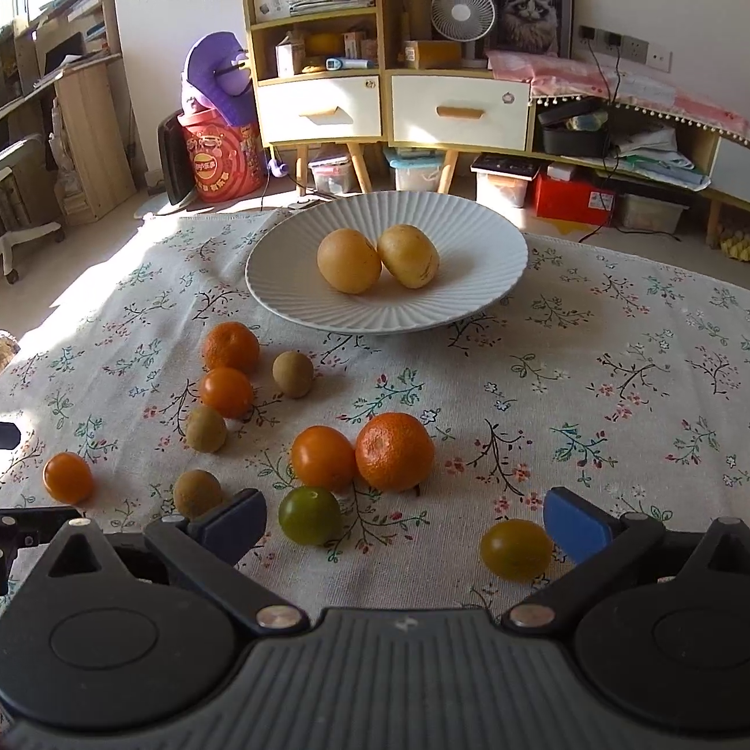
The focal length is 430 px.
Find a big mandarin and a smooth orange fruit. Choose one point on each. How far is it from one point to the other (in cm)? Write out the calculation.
Big mandarin: pixel (393, 443), depth ≈ 19.1 cm
Smooth orange fruit: pixel (323, 457), depth ≈ 20.1 cm
Difference across the image ≈ 3.5 cm
Depth difference = 20.1 - 19.1 = 1.0 cm
Total distance = √(difference across the image² + depth difference²) = √(3.5² + 1.0²) = 3.6 cm
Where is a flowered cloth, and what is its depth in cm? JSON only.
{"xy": [667, 370], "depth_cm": 26.3}
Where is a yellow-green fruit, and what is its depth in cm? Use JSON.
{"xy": [516, 550], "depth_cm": 16.5}
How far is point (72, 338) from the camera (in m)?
0.301
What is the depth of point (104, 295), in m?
0.346
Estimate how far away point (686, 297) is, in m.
0.323
